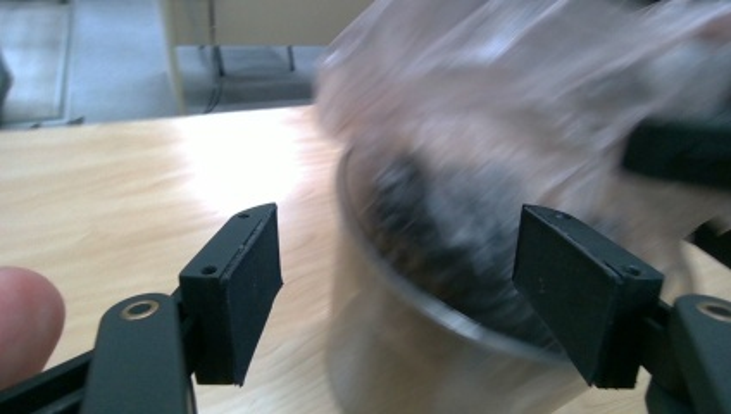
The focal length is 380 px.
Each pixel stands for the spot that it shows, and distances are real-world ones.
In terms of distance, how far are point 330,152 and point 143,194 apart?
209 millimetres

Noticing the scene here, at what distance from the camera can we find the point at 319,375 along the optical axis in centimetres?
25.8

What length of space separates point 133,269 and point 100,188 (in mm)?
114

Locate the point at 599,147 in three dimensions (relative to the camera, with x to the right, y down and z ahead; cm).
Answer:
(8.9, -2.3, 14.1)

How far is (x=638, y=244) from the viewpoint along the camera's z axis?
5.88 inches

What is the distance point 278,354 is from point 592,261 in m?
0.238

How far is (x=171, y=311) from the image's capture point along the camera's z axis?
0.209 ft

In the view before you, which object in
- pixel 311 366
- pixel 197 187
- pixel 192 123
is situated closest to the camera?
pixel 311 366

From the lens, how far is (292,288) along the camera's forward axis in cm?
30.7

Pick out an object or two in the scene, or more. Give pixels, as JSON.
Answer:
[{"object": "container wall", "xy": [406, 363]}]

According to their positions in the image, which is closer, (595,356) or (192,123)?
(595,356)

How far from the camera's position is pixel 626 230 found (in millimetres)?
148

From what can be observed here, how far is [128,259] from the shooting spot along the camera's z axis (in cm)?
30.1

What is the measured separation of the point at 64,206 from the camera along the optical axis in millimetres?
331

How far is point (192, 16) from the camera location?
134.6 centimetres

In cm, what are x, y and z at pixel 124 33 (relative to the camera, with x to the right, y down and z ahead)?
(-138.4, -99.9, 213.3)

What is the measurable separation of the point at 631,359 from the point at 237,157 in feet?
1.364

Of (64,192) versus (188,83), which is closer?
(64,192)
